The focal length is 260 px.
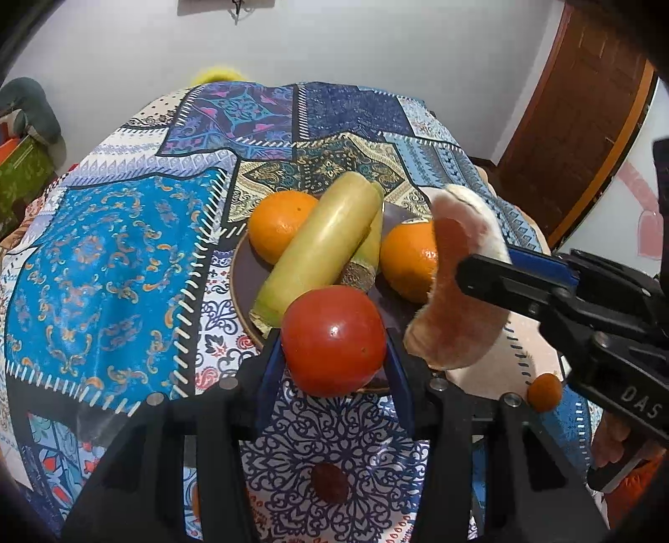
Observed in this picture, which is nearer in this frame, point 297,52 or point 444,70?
point 297,52

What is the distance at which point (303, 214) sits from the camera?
17.9cm

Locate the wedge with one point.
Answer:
[456,293]

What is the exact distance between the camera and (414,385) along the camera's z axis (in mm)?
77

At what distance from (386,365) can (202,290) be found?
0.142 m

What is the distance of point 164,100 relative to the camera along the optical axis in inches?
11.44

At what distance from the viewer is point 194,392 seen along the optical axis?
0.425 ft

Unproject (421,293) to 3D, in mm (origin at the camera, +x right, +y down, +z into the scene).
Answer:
(62, 17, 177)

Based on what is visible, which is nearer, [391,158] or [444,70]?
[391,158]

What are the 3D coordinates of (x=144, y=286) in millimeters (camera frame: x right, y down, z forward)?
(-157, 14, 168)

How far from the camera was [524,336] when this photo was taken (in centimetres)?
20.4

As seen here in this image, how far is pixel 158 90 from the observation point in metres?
0.723

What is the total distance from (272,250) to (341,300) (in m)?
0.095

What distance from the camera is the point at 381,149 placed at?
1.173ft

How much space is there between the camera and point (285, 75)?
92.9cm

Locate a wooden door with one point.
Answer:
[577,125]

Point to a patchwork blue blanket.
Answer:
(104, 259)

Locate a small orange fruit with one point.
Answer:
(544, 393)

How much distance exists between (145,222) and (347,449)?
25.5cm

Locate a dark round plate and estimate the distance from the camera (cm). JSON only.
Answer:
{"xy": [242, 276], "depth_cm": 17.7}

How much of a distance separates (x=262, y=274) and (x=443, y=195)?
0.449 ft

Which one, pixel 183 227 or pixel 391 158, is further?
pixel 391 158

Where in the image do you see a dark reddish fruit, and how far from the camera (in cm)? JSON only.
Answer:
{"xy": [330, 483], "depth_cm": 10.9}
